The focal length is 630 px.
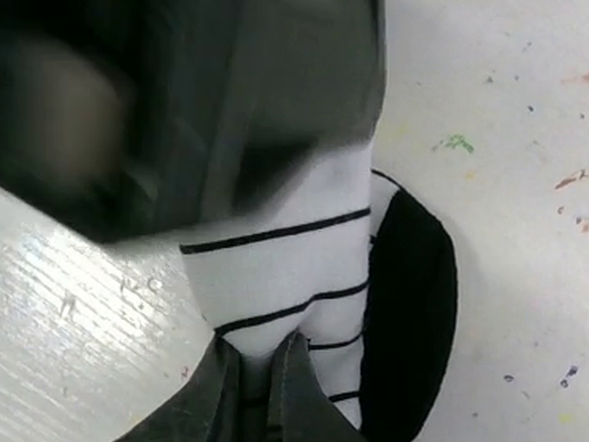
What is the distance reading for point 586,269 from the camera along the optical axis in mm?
165

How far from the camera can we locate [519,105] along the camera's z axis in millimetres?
166

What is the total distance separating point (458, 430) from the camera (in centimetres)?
16.4

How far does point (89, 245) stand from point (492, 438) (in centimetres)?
12.0

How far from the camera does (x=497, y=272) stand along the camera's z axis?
0.541 feet

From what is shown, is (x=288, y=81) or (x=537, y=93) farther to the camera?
(x=537, y=93)

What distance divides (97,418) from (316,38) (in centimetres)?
12.5

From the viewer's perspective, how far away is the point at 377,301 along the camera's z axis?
15.9cm

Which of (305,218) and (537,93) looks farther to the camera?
(537,93)

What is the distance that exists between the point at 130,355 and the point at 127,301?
15mm

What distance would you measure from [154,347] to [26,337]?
35 mm

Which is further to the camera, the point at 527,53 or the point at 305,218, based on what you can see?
the point at 527,53

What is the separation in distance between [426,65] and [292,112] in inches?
3.59

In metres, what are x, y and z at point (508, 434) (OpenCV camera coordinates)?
(0.058, 0.057, 0.164)

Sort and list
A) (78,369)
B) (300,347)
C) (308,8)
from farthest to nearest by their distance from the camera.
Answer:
(78,369), (300,347), (308,8)

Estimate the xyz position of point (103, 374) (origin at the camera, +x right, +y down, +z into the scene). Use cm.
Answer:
(-5.2, 4.2, 16.5)

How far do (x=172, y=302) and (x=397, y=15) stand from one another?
9.6 cm

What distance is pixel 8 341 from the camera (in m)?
0.166

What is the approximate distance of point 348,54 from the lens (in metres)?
0.097

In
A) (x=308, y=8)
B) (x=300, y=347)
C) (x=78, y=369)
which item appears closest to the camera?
(x=308, y=8)

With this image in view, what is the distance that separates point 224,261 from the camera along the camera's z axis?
0.411 ft

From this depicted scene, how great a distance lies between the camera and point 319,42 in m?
0.087

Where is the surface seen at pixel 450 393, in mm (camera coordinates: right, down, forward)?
(42, 46, 164)
